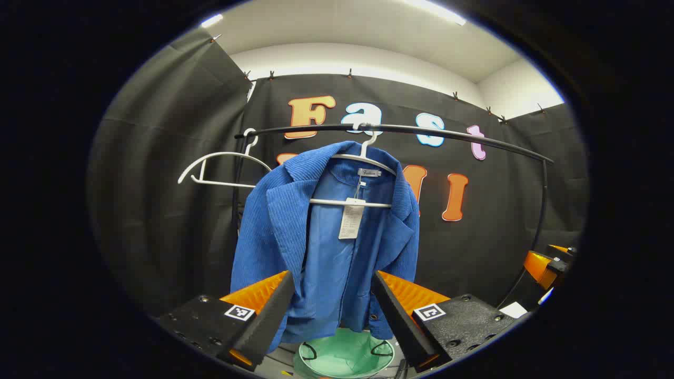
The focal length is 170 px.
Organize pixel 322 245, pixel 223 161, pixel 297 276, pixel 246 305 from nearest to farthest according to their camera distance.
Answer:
pixel 246 305 → pixel 297 276 → pixel 322 245 → pixel 223 161

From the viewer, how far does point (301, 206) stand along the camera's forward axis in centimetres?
22.6

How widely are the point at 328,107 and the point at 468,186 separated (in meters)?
1.033

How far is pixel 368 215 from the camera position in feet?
1.280

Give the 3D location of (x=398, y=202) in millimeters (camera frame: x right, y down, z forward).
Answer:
(139, 28, 358)

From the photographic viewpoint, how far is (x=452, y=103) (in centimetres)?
84.7

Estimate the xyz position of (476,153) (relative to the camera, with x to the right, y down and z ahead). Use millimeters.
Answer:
(927, -284, 798)

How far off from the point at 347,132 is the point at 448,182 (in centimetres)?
66.8

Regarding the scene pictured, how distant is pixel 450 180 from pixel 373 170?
0.744 meters

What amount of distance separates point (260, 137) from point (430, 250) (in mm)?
1274

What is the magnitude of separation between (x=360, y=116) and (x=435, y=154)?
1.654 ft

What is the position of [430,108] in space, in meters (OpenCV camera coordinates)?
(0.623, -0.628, 0.855)

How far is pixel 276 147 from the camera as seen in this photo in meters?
0.911

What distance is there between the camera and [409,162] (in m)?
0.847

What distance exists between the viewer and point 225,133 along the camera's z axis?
2.558ft

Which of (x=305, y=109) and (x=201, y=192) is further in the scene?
(x=305, y=109)

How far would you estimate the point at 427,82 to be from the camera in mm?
894

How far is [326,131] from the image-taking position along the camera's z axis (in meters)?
0.896

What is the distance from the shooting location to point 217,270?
2.377 feet

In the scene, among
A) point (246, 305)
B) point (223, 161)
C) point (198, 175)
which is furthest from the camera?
point (223, 161)

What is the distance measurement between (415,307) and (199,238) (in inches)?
38.13

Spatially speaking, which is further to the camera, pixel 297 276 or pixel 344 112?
pixel 344 112

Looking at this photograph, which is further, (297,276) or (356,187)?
(356,187)
